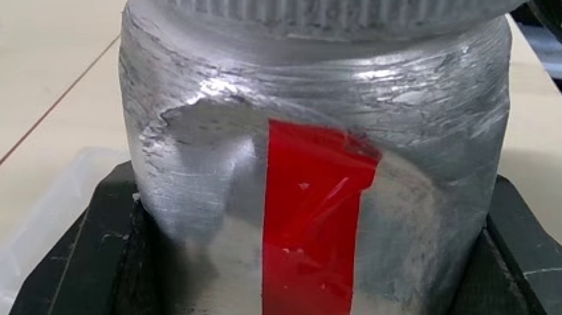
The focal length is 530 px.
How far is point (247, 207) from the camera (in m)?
0.06
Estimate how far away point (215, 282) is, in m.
0.07
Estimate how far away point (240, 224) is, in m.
0.06
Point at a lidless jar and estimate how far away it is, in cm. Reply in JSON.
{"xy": [316, 37], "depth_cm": 5.2}
